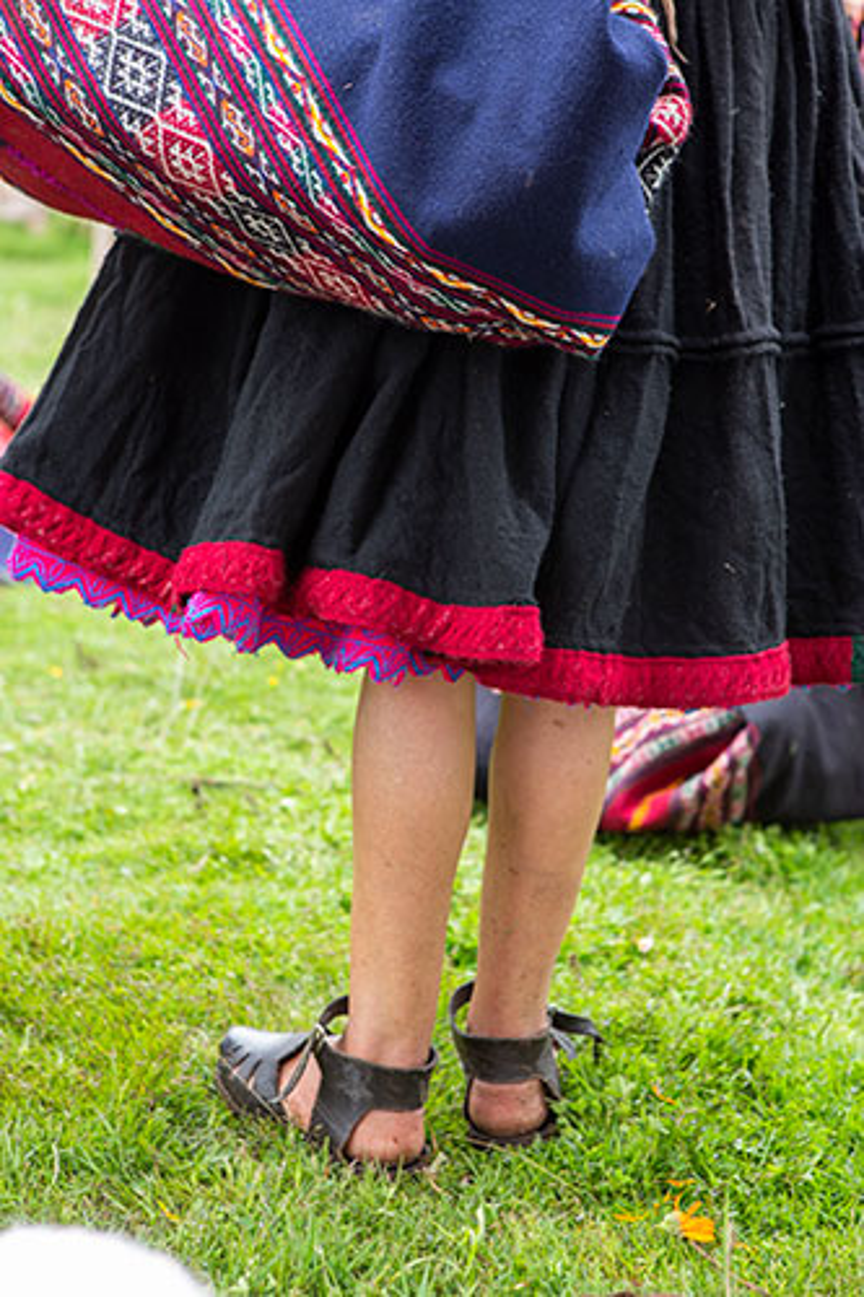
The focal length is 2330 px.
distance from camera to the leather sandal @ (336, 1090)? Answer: 2.024 m
